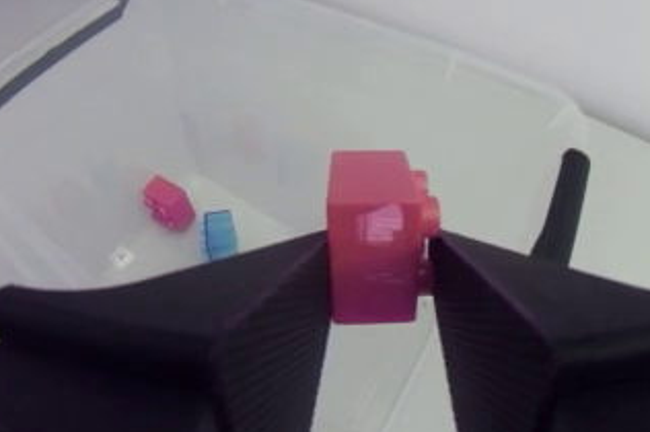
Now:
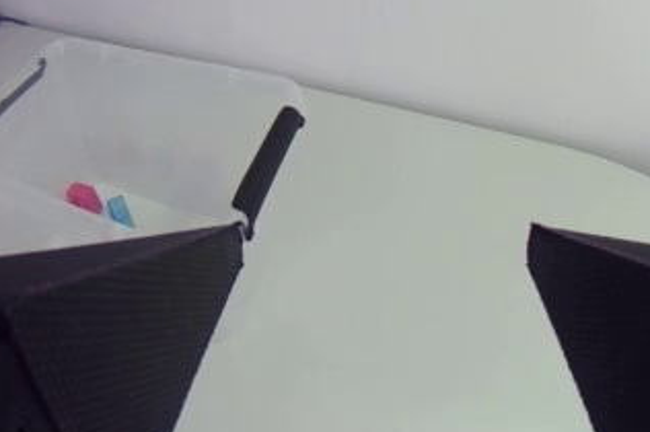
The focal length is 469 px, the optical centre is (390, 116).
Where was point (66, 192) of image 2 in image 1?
[143, 191]
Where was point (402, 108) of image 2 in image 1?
[612, 123]
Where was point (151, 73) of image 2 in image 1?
[301, 31]
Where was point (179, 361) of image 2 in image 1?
on the gripper
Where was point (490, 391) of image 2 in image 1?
out of view
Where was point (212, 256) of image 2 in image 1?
on the gripper
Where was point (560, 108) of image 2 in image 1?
out of view
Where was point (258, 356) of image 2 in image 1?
out of view
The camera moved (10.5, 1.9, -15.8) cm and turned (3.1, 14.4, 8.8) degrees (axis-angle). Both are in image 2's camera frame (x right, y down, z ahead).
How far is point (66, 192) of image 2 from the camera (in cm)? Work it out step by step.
Match in image 1: (143, 191)
Lens distortion: too large to triangulate
Depth by eye ≈ 41.4 cm
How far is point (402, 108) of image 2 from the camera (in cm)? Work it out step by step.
Match in image 1: (612, 123)
Lens distortion: too large to triangulate
Depth by eye ≈ 69.0 cm
